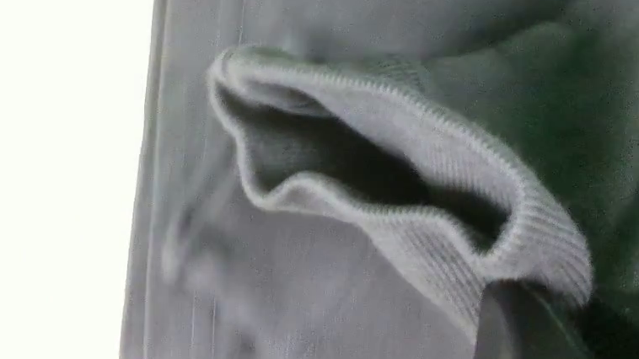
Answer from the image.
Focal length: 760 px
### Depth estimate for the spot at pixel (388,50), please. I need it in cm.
19.7

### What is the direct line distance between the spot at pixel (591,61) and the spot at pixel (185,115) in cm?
10.7

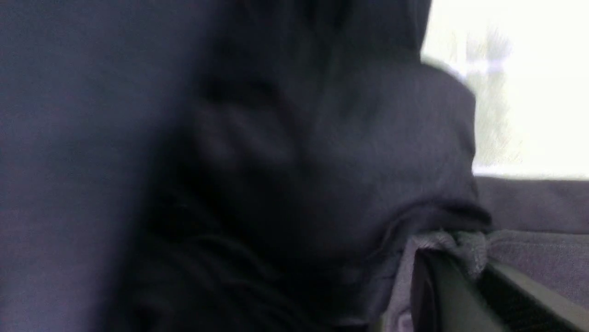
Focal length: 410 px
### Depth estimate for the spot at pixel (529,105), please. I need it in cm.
15.0

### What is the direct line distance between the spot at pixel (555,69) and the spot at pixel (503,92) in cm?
2.0

